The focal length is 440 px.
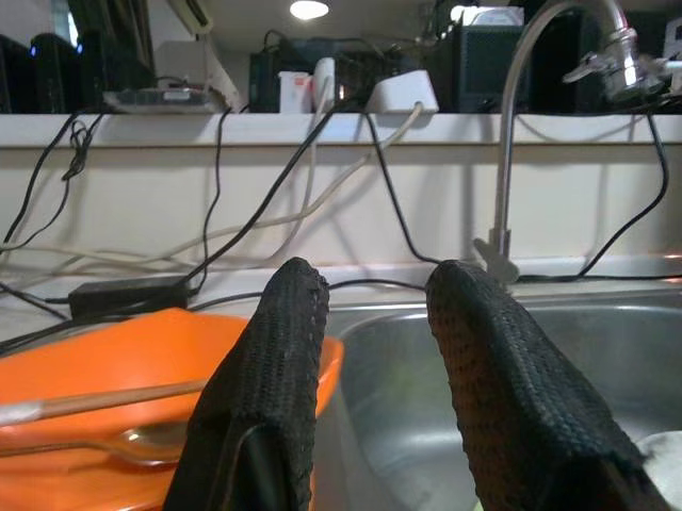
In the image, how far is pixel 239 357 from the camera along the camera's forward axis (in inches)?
2.69

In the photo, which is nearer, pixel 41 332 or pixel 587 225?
pixel 41 332

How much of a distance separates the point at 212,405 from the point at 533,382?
1.85 inches

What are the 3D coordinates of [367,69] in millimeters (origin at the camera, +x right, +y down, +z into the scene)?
(26, -244, 567)

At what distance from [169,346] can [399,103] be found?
0.379 meters

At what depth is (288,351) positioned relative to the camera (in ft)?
0.224

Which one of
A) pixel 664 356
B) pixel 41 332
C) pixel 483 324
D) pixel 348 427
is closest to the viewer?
pixel 483 324

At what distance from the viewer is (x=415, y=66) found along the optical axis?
53.0 centimetres

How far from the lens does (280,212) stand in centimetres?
56.8

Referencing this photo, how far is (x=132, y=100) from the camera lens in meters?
0.469

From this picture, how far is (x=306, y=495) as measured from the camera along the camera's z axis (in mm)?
64

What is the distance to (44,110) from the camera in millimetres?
553

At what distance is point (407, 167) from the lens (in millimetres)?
583

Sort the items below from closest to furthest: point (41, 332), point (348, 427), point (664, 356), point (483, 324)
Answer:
point (483, 324), point (348, 427), point (41, 332), point (664, 356)

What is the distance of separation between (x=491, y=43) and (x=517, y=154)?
0.620 ft

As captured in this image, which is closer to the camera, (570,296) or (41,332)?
(41,332)

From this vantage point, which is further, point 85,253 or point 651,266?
point 651,266

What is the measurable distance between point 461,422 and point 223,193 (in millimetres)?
516

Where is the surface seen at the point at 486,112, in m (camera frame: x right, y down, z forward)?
(0.210, -0.214, 0.646)

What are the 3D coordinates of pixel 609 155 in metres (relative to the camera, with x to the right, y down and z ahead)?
(0.374, -0.140, 0.610)

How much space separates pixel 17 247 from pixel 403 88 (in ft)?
1.693

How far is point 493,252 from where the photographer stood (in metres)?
0.514

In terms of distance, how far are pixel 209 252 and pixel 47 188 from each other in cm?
21.5
